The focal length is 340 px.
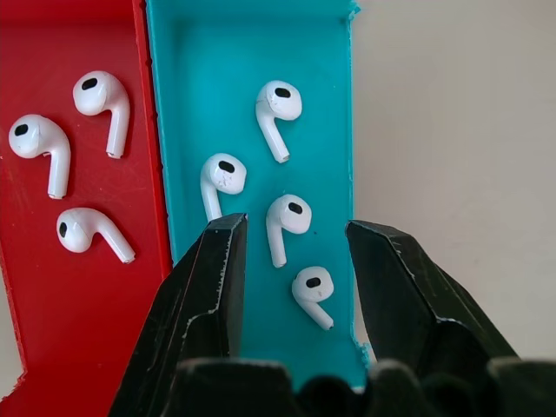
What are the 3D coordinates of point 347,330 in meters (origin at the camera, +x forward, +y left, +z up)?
(0.165, -0.036, -0.060)

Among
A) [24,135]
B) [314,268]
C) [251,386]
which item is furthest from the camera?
[314,268]

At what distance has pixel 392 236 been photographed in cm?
7.7

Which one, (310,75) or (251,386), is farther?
(310,75)

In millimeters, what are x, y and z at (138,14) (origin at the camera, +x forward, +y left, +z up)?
(106, 42, 60)

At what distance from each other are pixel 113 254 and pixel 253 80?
0.10 meters

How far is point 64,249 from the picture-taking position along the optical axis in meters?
0.14

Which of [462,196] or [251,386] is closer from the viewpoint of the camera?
[251,386]

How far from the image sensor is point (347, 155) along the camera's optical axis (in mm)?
152

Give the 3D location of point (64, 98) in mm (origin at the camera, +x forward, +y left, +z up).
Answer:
(135, 83, 43)

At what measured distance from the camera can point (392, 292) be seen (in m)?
0.07

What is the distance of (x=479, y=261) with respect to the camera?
0.17 metres

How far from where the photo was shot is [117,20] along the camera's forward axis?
0.13m

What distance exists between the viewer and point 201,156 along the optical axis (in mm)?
144

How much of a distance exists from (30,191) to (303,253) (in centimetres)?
11.8

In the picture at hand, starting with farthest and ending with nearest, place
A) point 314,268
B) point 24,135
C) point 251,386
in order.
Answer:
point 314,268 > point 24,135 > point 251,386

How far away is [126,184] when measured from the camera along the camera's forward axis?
0.14 m

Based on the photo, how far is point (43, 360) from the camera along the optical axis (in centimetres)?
15.0

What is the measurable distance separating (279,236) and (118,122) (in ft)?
0.26

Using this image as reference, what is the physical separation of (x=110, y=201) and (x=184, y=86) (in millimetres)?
57

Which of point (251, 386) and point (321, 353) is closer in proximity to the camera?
point (251, 386)

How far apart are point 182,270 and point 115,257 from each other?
0.302 ft

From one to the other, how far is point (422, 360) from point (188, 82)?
0.13 m
